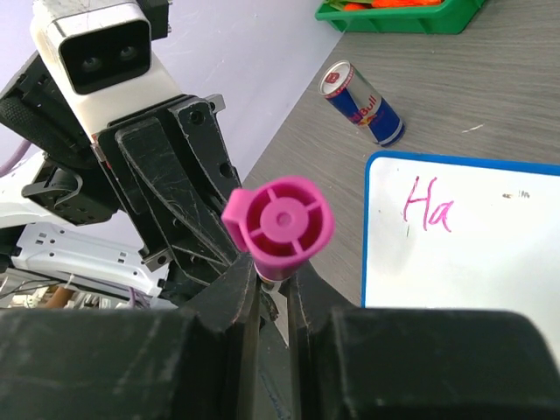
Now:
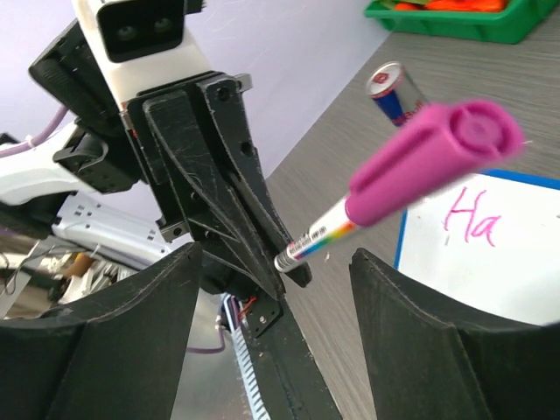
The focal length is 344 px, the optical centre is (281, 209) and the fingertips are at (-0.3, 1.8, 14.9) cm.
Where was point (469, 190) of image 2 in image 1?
[421, 179]
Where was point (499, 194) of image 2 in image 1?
[449, 180]
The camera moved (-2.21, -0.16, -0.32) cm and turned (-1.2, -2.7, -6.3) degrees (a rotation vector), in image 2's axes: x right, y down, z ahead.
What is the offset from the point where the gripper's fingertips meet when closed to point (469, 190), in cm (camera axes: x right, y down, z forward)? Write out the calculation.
Match in image 1: (421, 179)
Lens distortion: small
With the camera's turn undone = (421, 179) rotated by (1.2, 2.7, 6.3) degrees = (443, 188)
Shift in x = 443 - 469 = -26 px
Pixels from centre = 443 - 281 = 162 px
Depth = (focal length * move right - pixels from centre * move ahead) / shift = (344 * (-2.21) - 162 * (-0.32)) / (-26) = (-760.24 - (-51.84)) / (-26) = -708.4 / (-26) = 27.2 cm
Right of the camera = (x - centre x) * depth / focal length = (469 - 281) * 27.2 / 344 = 14.9 cm
Down from the camera = (y - centre y) * depth / focal length = (190 - 209) * 27.2 / 344 = -1.5 cm
Offset = (right, down, depth) - fingertips = (14.9, -1.5, 27.2) - (-0.3, 1.8, 14.9) = (15.2, -3.3, 12.3) cm
Between the fingers? no
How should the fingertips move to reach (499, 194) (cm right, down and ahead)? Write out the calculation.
Match in image 1: (449, 180)
Lens distortion: small
With the camera's turn undone = (449, 180) rotated by (1.2, 2.7, 6.3) degrees = (472, 192)
Shift in x = 472 - 499 = -27 px
Pixels from centre = 472 - 281 = 191 px
Depth = (focal length * move right - pixels from centre * move ahead) / shift = (344 * (-2.21) - 191 * (-0.32)) / (-27) = (-760.24 - (-61.12)) / (-27) = -699.12 / (-27) = 25.9 cm
Right of the camera: about 16.6 cm
Down from the camera: about -1.1 cm
Offset = (right, down, depth) - fingertips = (16.6, -1.1, 25.9) - (-0.3, 1.8, 14.9) = (16.9, -2.9, 11.0) cm
Between the fingers? no
